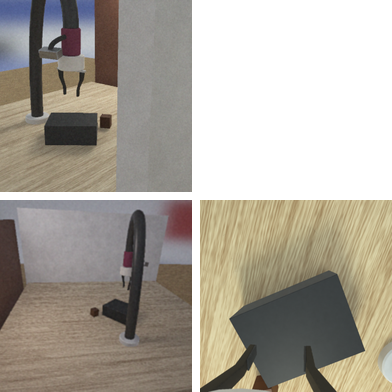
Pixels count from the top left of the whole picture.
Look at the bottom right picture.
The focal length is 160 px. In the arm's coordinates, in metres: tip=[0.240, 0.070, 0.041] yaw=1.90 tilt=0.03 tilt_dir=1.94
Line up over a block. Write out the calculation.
Block: pixel (263, 386)
Where the gripper would land: (287, 314)
Error right in the image ≈ -0.043 m
Error up in the image ≈ -0.149 m
Image right, in the arm's axes = (cos(yaw), sin(yaw)) = (cos(1.90), sin(1.90)) = (-0.323, 0.946)
Image up, in the arm's axes = (-sin(yaw), cos(yaw)) = (-0.946, -0.323)
Move = error right × image right + error up × image up = -0.043 × (-0.323, 0.946) + (-0.149) × (-0.946, -0.323) = (0.155, 0.007) m
Target = tip + move = (0.240, 0.070) + (0.155, 0.007) = (0.395, 0.077) m
Length of the move = √(0.155² + 0.007²) = 0.155 m
Lined up before moving (within 0.02 m)? 0.155 ≥ 0.02, so no
